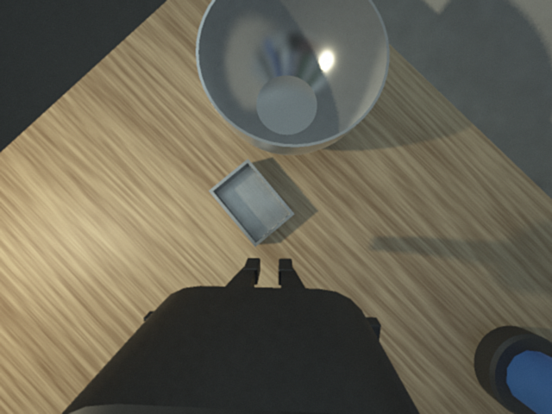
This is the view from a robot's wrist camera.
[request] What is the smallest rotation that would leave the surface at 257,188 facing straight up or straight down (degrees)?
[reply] 0
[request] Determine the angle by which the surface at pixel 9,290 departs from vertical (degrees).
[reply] 90
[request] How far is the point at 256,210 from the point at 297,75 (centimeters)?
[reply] 17.3
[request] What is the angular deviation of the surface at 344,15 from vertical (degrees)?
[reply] 10
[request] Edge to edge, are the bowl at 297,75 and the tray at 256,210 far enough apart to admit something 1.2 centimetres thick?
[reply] yes
